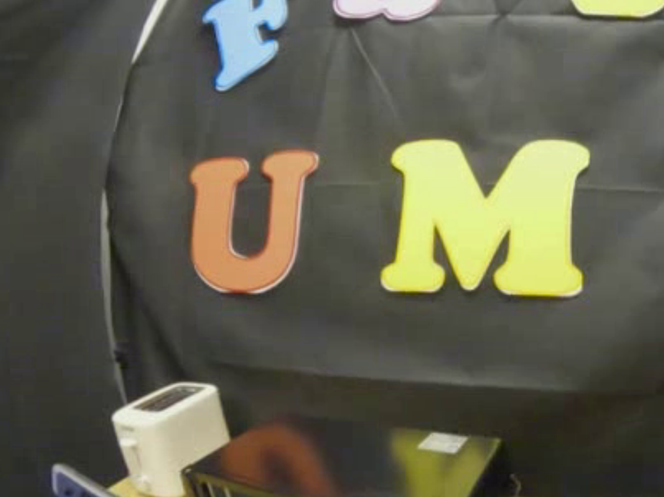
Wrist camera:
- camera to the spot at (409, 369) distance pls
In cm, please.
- ~92.4 centimetres
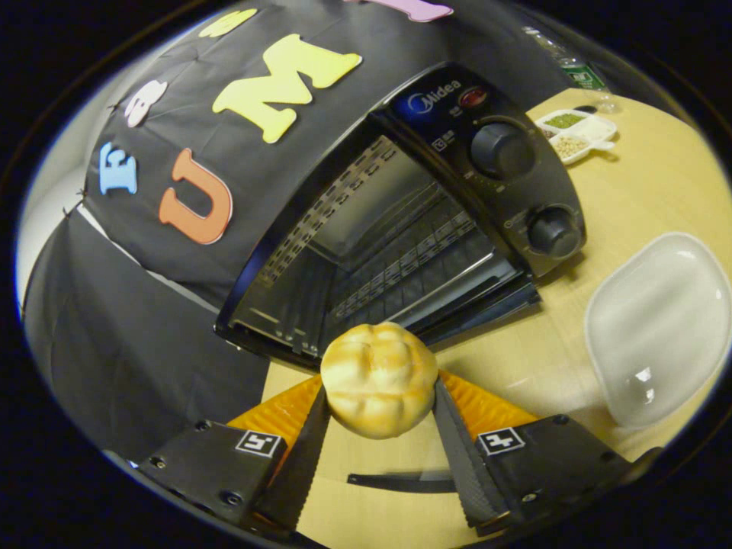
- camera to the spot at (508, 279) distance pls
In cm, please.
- ~19.1 centimetres
